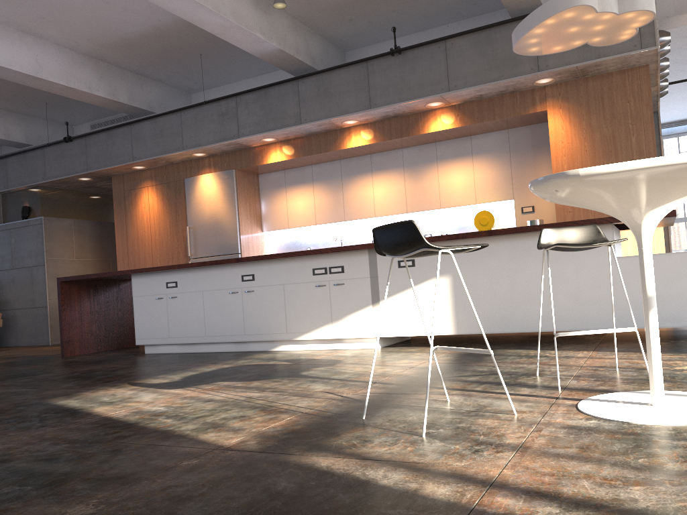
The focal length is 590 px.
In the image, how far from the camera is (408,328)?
5287 mm

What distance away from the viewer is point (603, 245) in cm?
296

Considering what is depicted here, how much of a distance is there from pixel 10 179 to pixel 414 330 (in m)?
8.56

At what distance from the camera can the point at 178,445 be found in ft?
7.75

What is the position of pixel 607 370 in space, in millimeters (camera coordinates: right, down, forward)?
(1353, 567, 3366)

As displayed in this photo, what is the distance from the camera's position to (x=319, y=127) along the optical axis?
7.80 metres

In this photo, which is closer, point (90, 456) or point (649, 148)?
point (90, 456)

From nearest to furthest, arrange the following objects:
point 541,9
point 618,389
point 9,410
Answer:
point 618,389
point 9,410
point 541,9

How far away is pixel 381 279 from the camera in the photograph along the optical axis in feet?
17.7

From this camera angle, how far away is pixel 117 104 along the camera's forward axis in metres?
8.60

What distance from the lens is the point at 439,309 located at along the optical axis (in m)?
5.16

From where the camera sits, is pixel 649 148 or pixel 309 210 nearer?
pixel 649 148

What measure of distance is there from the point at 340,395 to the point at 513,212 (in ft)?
17.0

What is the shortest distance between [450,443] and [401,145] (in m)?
6.34

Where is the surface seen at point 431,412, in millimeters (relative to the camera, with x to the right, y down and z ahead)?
(276, 627, 2631)

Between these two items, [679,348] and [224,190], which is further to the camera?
[224,190]

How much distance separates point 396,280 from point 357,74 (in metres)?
3.21

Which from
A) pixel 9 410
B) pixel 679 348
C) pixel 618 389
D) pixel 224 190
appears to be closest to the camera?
pixel 618 389

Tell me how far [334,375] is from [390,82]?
4.35m

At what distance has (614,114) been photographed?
647cm

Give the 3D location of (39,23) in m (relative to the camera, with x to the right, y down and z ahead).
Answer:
(-3.90, -2.92, 7.03)

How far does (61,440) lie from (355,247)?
3.18 m

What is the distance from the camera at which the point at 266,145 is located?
8.51 meters
